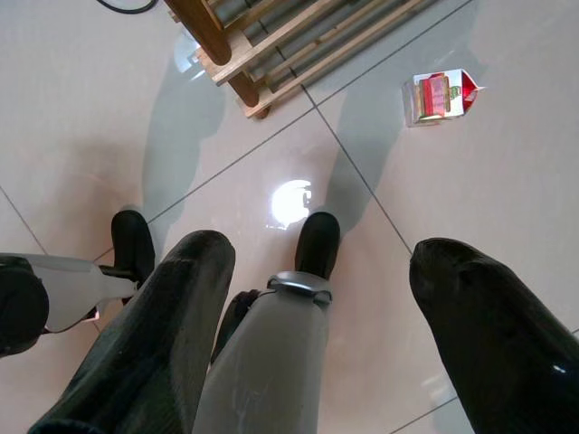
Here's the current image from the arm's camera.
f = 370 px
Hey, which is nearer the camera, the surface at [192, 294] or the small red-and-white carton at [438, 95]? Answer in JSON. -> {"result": "surface at [192, 294]"}
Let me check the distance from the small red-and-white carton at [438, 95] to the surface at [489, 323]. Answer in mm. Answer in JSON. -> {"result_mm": 552}
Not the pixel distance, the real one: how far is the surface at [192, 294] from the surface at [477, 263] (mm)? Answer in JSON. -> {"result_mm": 59}
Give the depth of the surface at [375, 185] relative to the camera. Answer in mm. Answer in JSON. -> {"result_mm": 629}
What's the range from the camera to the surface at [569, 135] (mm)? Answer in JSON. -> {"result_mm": 577}
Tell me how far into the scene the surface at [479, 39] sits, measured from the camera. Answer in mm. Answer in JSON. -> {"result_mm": 581}
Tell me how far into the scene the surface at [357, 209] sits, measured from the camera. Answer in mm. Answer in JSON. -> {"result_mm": 644}
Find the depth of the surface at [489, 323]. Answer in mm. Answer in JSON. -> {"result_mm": 68}
